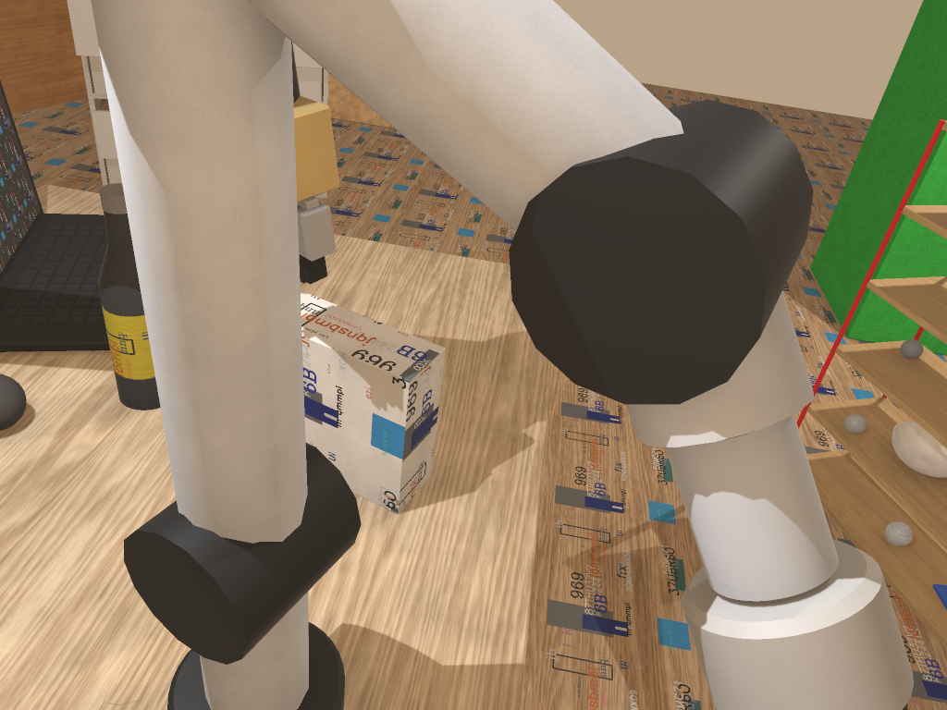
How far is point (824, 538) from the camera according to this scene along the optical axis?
27.7 cm

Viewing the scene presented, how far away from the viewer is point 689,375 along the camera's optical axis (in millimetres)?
250

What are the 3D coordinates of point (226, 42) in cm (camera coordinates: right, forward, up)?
(-8.4, 25.2, 10.6)

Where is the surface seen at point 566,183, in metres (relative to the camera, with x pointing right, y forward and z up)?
(0.030, 0.241, 0.056)

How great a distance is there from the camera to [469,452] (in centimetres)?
77.8

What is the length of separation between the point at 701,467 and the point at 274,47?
219 mm

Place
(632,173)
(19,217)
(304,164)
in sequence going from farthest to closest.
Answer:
(19,217), (304,164), (632,173)

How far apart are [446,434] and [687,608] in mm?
513

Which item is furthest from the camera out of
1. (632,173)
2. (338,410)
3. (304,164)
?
(338,410)

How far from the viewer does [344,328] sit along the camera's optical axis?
2.162 feet

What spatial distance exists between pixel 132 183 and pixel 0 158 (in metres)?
0.84

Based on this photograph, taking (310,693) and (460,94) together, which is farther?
(310,693)

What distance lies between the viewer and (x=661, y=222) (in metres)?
0.23

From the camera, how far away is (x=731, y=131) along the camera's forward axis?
26.3 centimetres

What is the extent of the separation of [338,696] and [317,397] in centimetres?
26.0

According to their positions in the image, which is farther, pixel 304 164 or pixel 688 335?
pixel 304 164

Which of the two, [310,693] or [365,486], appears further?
[365,486]

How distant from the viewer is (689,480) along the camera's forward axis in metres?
0.28

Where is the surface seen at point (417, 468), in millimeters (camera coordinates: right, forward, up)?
(-53, 699, -107)

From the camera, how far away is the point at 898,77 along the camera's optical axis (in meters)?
2.30

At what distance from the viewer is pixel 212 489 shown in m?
0.36

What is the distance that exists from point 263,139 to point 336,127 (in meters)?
3.33

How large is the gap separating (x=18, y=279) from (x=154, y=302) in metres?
0.76
